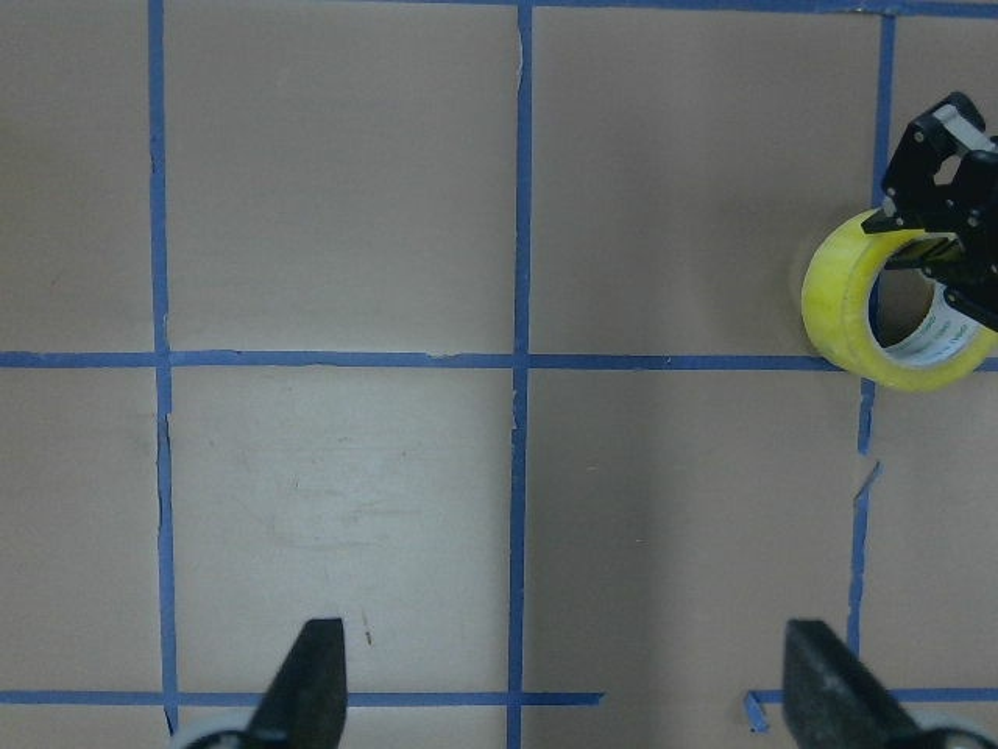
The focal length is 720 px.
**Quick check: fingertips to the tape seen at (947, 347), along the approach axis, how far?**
about 0.306m

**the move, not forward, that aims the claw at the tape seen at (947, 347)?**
0.267m right and 0.043m up

